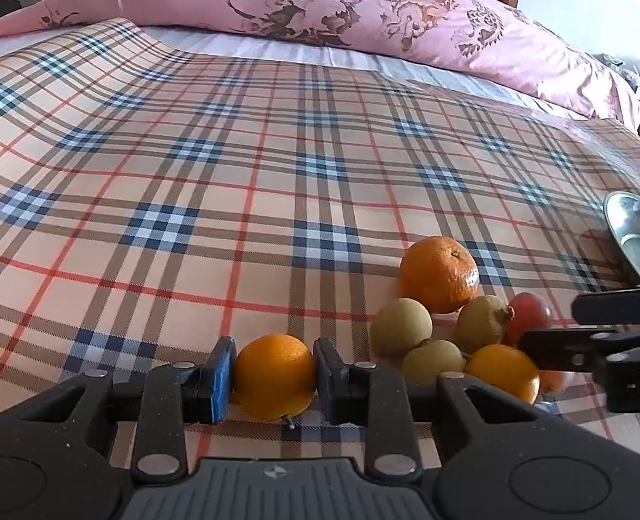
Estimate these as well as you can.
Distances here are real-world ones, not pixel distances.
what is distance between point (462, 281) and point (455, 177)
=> 6.1 inches.
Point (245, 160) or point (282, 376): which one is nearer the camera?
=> Point (282, 376).
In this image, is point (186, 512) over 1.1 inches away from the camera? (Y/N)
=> Y.
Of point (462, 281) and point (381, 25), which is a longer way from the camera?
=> Point (381, 25).
